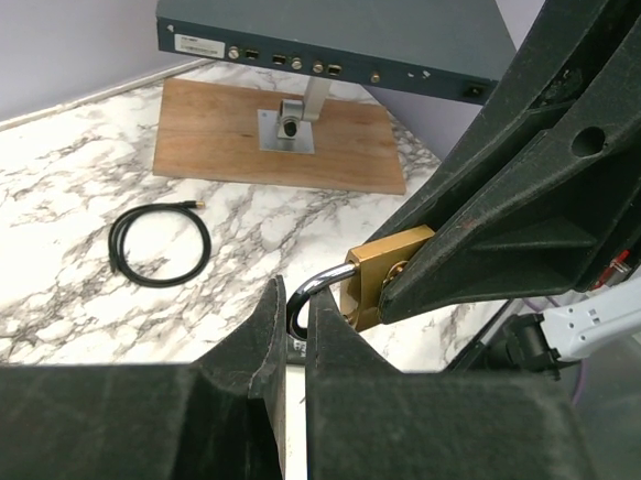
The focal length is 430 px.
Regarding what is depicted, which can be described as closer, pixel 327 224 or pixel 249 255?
pixel 249 255

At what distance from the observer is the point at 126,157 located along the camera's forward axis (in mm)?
693

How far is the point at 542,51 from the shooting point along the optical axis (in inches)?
5.28

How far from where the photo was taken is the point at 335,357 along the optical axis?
3.28 inches

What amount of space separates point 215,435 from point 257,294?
0.60 meters

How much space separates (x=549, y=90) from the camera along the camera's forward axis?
5.20 inches

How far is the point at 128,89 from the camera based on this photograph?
0.76 metres

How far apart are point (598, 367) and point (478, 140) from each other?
752mm

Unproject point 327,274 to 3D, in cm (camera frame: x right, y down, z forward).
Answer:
(0.2, 1.1, 13.8)

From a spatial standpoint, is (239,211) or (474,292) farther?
(239,211)

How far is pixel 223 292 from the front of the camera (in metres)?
0.62

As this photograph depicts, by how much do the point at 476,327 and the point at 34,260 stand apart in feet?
2.16

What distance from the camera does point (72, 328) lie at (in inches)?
21.48

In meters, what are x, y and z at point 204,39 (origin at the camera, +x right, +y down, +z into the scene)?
(-0.120, -0.208, 0.443)

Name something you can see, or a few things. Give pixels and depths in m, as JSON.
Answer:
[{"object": "dark flat equipment box", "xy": [322, 7], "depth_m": 0.494}, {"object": "brass padlock", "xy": [379, 282], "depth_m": 0.145}, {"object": "steel shackle", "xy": [311, 287], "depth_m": 0.133}, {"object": "wooden board", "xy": [223, 133], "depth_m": 0.754}]

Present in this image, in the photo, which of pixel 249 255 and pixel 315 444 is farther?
pixel 249 255

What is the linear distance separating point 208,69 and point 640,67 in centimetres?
84.1

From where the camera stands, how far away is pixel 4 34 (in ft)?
1.90
